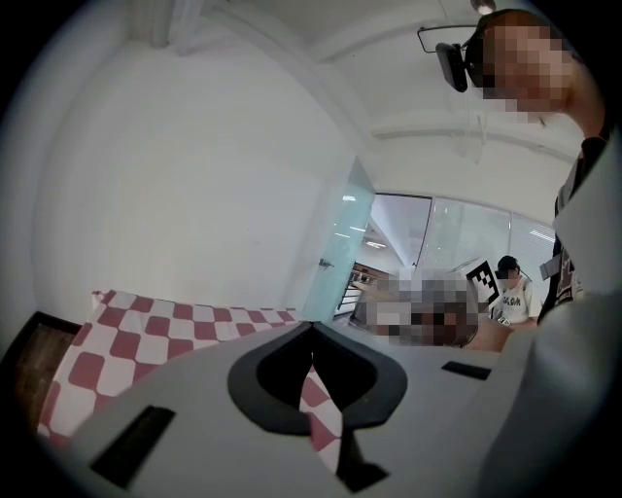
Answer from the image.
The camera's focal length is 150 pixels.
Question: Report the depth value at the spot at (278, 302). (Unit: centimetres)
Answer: 145.2 cm.

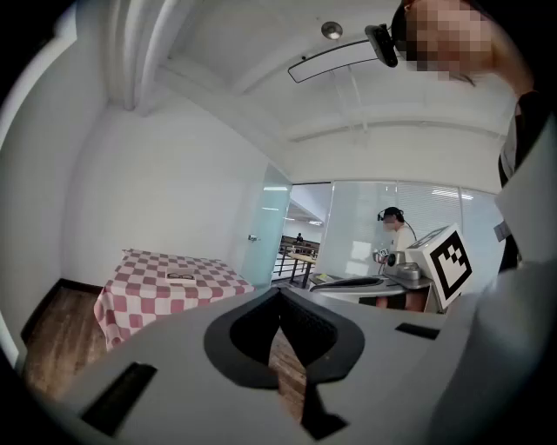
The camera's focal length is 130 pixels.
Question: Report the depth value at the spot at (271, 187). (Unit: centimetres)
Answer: 242.1 cm.

